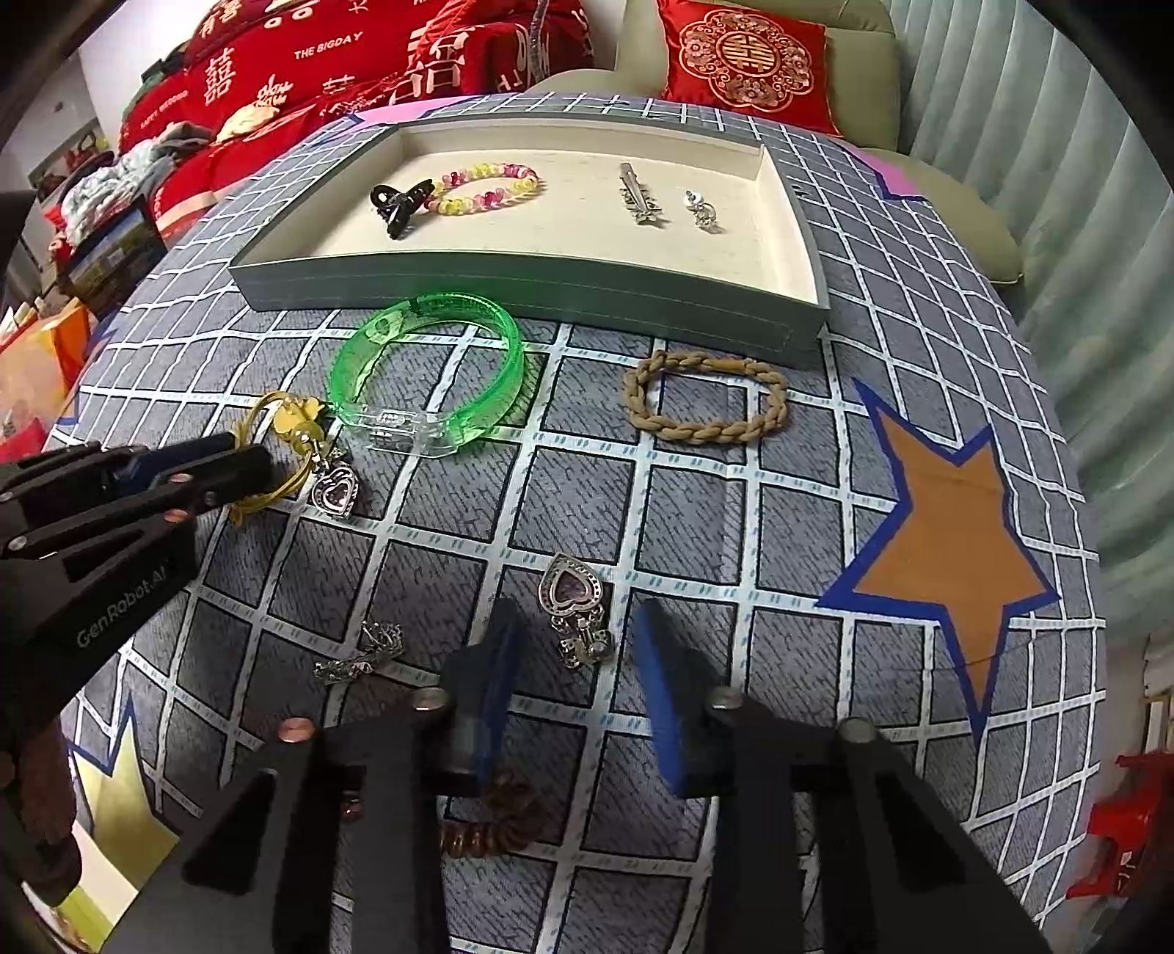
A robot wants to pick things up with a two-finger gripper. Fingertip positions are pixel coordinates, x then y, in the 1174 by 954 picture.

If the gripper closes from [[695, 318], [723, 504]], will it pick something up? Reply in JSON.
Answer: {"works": false, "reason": "blocked"}

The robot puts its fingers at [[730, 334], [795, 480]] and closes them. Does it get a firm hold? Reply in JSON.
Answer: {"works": false, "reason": "blocked"}

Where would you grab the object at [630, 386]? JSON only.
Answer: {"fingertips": [[592, 387], [812, 411]]}

